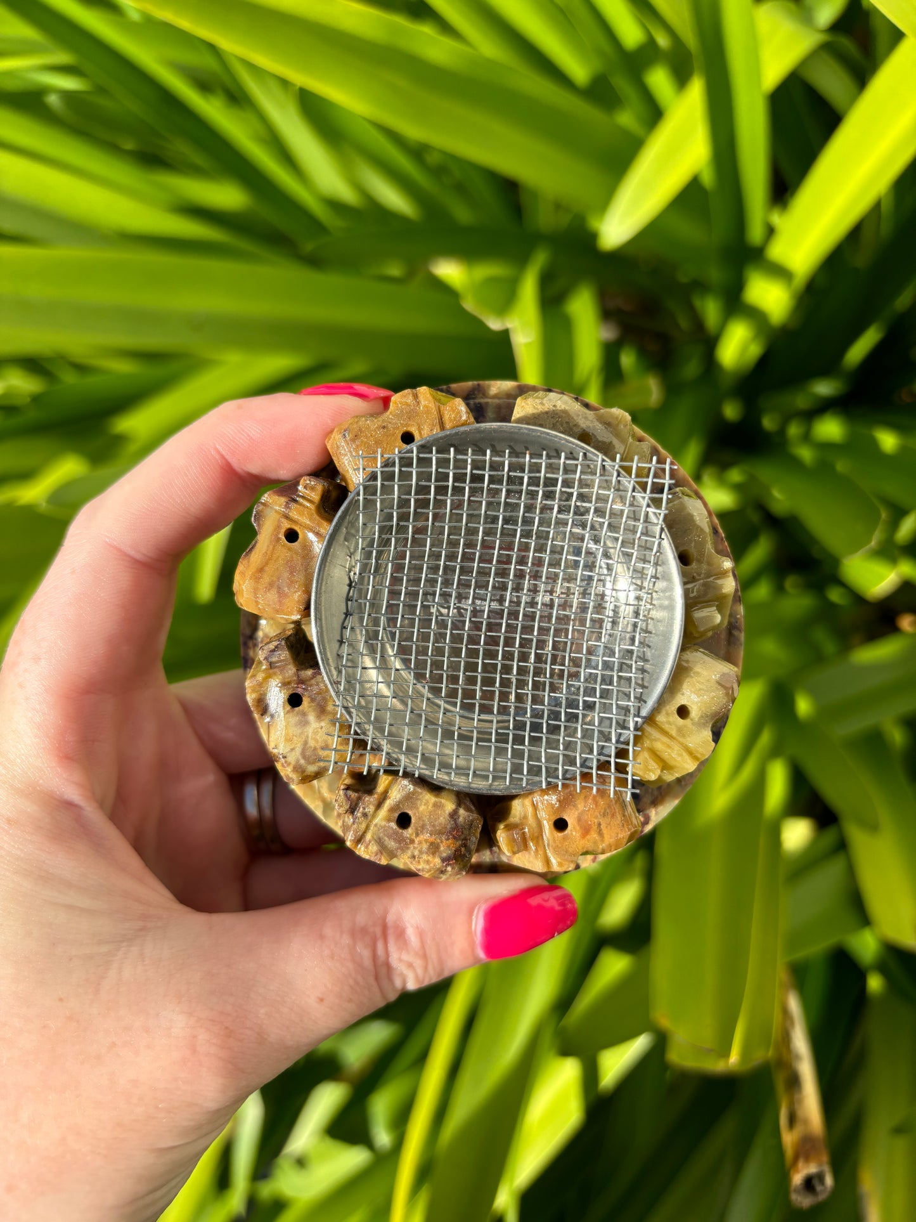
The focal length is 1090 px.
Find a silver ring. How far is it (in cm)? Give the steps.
Pixel: (260, 813)
Opposite edges: (255, 772), (265, 852)
Apparent size = √((265 − 255)² + (852 − 772)²) = 81 px
Physical size ≈ 2.1 cm
Distance = focal length × physical size ÷ apparent size = 1090 × 2.1 ÷ 81 = 28.3 cm
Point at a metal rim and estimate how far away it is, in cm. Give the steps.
Pixel: (337, 566)
Opposite edges: (316, 614), (678, 577)
Apparent size = √((678 − 316)² + (614 − 577)²) = 364 px
Physical size ≈ 6.4 cm
Distance = focal length × physical size ÷ apparent size = 1090 × 6.4 ÷ 364 = 19.2 cm
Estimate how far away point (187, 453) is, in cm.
23.4
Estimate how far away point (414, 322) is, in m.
0.26
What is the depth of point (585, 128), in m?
0.23
